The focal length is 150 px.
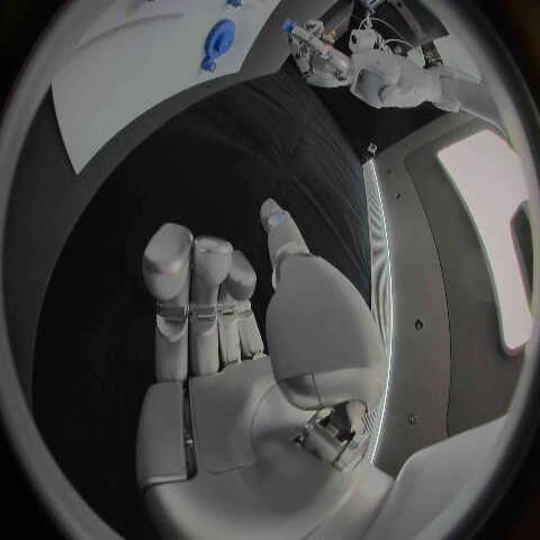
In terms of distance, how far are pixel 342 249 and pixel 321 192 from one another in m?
0.43

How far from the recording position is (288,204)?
2.970ft

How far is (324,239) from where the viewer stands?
108.3 cm

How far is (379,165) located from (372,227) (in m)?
1.33

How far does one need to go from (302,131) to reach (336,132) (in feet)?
4.13

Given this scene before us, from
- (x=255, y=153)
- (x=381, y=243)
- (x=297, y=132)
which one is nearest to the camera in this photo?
(x=255, y=153)

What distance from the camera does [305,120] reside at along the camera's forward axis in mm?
1305

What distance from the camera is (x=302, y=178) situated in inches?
41.25

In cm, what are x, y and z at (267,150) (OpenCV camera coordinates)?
(1.0, -62.4, 87.3)

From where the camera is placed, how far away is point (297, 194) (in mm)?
980

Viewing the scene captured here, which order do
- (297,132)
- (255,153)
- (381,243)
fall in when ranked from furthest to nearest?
1. (381,243)
2. (297,132)
3. (255,153)

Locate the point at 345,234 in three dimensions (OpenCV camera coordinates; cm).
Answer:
(76.9, -27.0, 132.1)

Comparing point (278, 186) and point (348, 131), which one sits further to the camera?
point (348, 131)

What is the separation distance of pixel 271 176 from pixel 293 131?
60.7 cm

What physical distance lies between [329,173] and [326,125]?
0.94 m

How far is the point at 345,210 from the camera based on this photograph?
142.9 cm

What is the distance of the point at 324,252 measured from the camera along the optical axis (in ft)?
3.44

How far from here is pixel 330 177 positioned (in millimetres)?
1349

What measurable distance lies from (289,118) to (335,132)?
1.30 metres

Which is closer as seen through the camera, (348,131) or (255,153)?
(255,153)

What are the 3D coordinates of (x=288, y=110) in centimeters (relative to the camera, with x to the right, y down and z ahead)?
(22.1, -122.9, 114.7)

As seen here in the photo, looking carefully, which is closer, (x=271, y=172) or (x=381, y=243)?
(x=271, y=172)

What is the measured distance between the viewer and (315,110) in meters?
1.56
